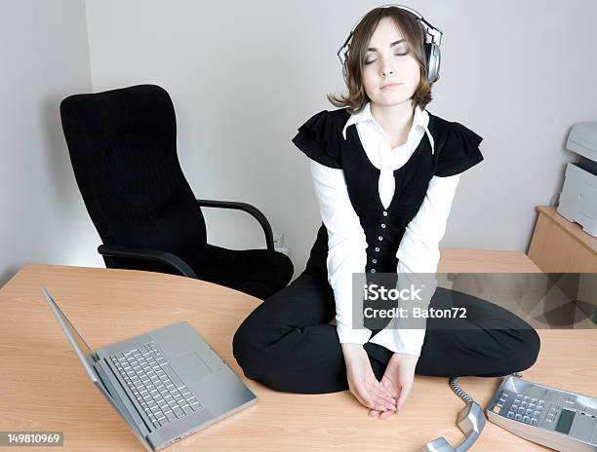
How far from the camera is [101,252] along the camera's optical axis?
1571 millimetres

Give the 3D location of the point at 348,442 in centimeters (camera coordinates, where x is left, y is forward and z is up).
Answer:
(-8, 88, -36)

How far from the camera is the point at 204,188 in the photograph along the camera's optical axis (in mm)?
2281

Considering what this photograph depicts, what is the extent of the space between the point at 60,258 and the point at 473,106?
64.9 inches

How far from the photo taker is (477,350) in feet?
3.33

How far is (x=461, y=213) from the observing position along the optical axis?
2.23 meters

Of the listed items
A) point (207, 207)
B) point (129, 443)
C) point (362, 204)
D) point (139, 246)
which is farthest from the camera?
point (207, 207)

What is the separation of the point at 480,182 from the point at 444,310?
1.14 metres

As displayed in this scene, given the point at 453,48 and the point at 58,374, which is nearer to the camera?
the point at 58,374

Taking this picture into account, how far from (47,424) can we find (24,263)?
83 cm

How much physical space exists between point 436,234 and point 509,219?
112cm

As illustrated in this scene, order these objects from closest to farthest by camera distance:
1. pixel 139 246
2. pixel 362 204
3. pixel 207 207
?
pixel 362 204 → pixel 139 246 → pixel 207 207

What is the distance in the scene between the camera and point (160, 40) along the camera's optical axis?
2.04 m

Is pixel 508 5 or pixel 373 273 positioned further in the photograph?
pixel 508 5

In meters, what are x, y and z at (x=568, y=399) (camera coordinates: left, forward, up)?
(-0.49, 0.96, -0.32)

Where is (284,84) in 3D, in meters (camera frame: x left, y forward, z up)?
(0.06, 2.08, 0.56)

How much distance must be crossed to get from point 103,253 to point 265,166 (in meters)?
0.86

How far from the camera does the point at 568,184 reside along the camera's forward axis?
2.05 metres

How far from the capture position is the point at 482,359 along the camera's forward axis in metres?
1.01

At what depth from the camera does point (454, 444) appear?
869 millimetres

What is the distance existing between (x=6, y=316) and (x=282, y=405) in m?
0.70

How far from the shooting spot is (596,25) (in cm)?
193

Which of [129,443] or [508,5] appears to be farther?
[508,5]
